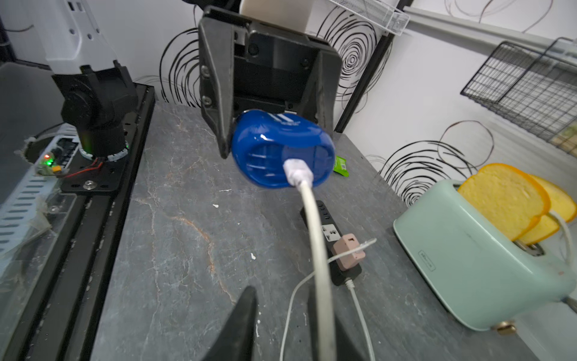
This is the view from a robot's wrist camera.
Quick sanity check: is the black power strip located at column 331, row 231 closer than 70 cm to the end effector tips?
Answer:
yes
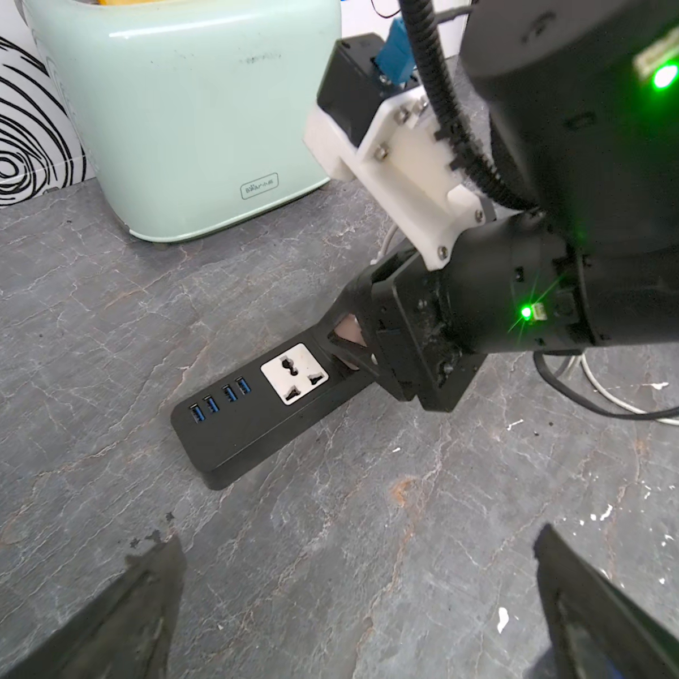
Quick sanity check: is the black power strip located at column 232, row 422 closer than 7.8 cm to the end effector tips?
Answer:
no
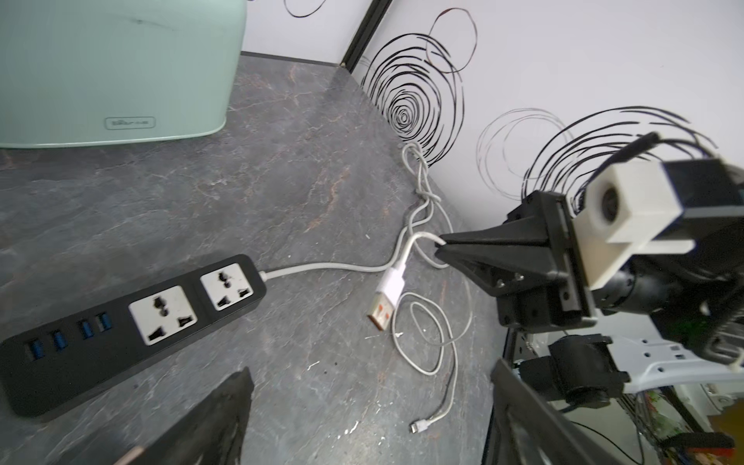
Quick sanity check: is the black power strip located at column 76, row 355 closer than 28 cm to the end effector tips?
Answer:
yes
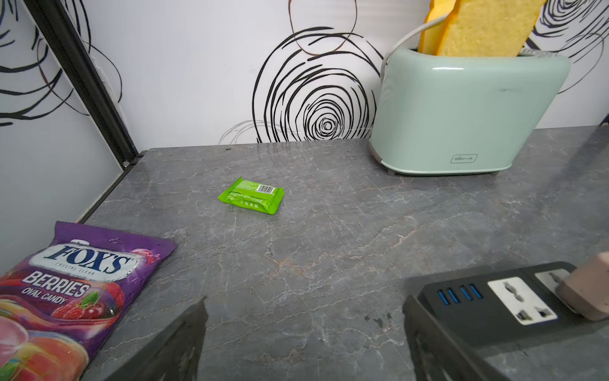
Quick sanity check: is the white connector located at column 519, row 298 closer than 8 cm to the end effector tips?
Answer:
no
